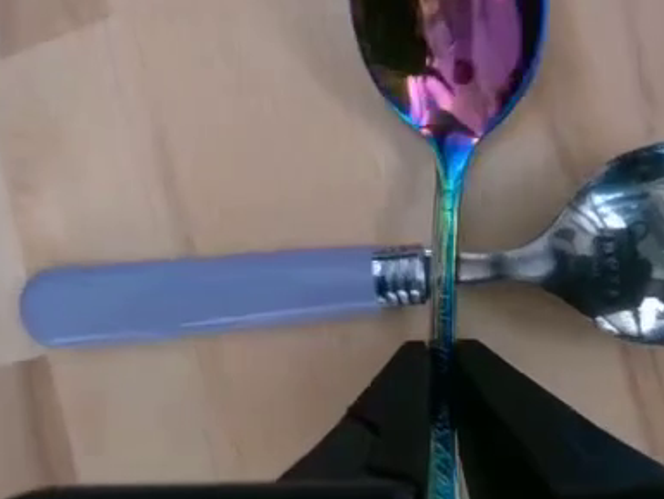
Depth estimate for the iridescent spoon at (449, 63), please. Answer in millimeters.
91
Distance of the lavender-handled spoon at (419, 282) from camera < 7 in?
Yes
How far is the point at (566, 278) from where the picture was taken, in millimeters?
86
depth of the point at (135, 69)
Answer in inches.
4.6
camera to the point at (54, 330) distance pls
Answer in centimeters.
12.2
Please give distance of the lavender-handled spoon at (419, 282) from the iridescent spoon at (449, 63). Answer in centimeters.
3.7
